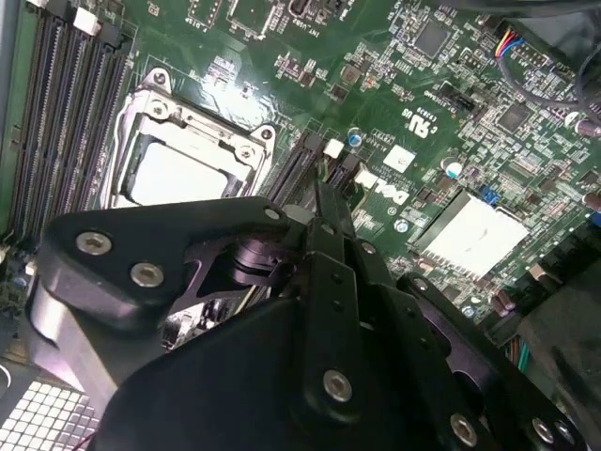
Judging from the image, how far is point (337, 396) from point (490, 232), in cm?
About 17.8 centimeters.

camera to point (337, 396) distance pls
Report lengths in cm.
About 6.3 centimeters.

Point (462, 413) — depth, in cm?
Close to 7.1 centimeters.

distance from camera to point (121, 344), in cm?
It's 6.8 centimeters away.

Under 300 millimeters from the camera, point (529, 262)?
yep

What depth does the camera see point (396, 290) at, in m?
It's roughly 0.107 meters from the lens.

